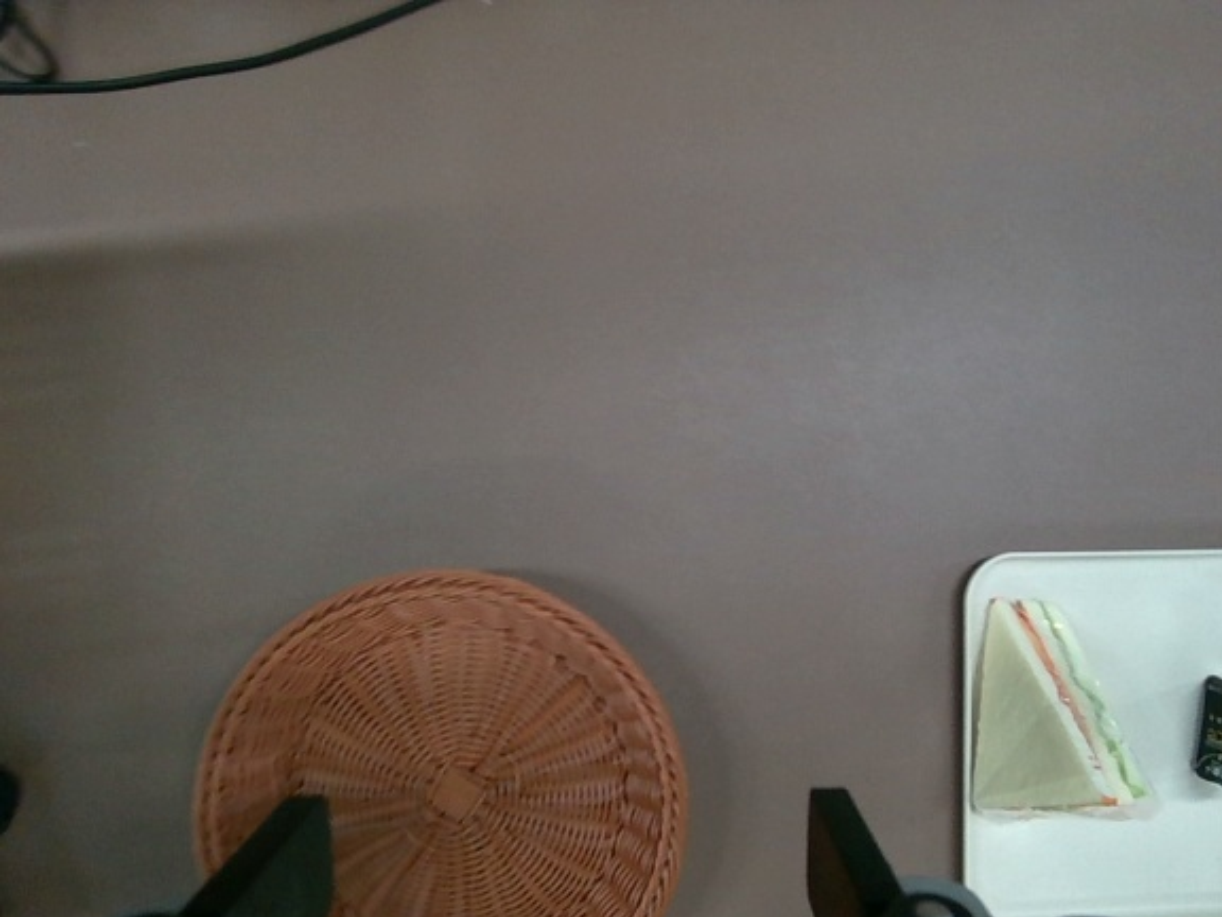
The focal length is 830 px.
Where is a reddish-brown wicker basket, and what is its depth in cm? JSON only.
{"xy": [489, 748], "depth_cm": 53.3}
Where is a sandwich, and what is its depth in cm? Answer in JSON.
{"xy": [1053, 752], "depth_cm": 50.2}
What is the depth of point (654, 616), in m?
0.553
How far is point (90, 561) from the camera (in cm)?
53.0
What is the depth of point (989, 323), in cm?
56.4
